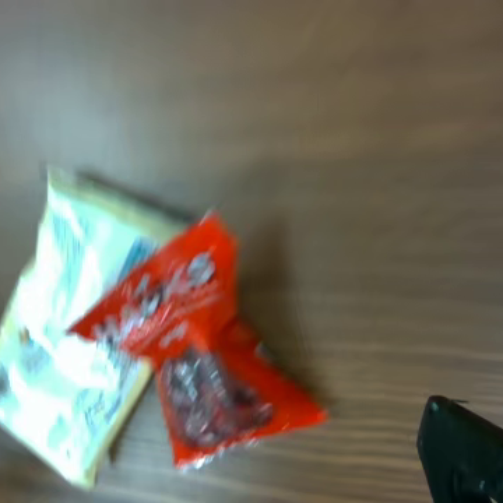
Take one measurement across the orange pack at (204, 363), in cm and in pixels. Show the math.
Physical size ≈ 13.0 cm
Opposite edges: (139, 265), (255, 439)
Apparent size = √((255 - 139)² + (439 - 265)²) = 209 px
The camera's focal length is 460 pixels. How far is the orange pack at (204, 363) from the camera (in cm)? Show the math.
Distance from the camera = focal length · physical size / apparent size = 460 · 13.0 / 209 = 28.6 cm
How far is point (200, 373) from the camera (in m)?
0.275
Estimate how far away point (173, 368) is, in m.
0.284
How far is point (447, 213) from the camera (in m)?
0.259
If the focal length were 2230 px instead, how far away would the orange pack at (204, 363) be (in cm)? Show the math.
Distance from the camera = focal length · physical size / apparent size = 2230 · 13.0 / 209 = 138.7 cm
